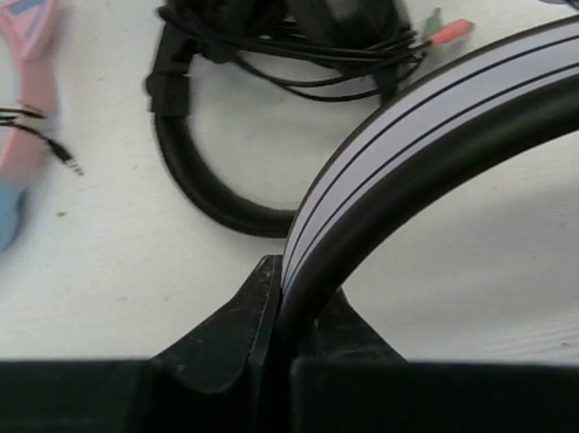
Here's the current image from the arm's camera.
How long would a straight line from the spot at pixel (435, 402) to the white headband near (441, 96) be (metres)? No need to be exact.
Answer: ~0.07 metres
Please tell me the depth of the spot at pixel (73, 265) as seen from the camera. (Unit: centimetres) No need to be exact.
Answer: ~40 centimetres
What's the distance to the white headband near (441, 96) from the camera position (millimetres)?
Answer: ~90 millimetres
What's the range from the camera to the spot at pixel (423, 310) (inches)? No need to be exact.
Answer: ~12 inches
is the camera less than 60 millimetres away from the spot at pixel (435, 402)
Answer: yes
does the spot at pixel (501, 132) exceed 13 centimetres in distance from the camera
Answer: no
